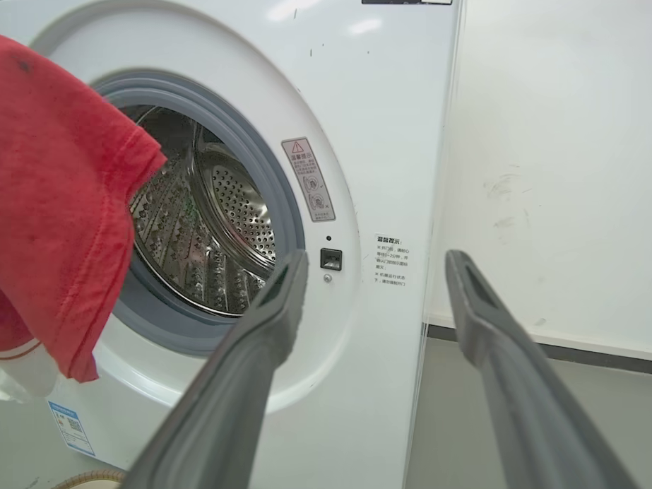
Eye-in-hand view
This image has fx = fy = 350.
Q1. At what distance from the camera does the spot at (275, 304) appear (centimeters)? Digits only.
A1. 9.0

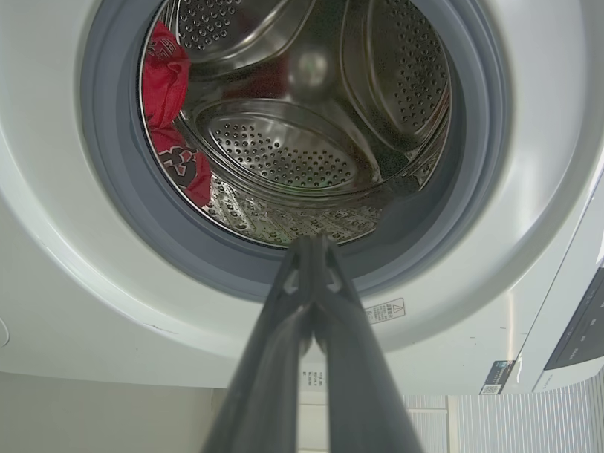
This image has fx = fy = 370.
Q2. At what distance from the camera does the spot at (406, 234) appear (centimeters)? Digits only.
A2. 36.9

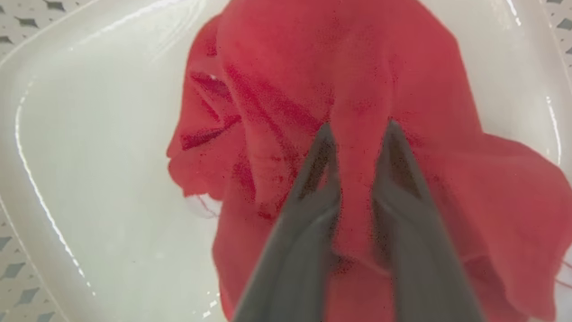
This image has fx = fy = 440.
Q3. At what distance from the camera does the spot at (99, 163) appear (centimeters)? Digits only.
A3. 23.6

